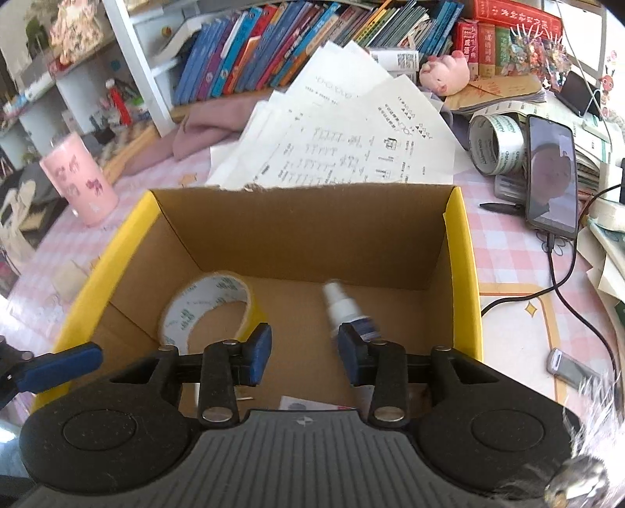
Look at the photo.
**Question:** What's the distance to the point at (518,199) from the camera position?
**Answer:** 28 centimeters

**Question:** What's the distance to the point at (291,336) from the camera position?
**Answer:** 25 centimeters

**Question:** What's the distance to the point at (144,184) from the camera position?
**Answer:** 47 centimeters

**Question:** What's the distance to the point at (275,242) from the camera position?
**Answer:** 24 centimeters

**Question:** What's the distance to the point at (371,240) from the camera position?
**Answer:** 21 centimeters

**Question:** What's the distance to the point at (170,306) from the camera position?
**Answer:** 23 centimeters

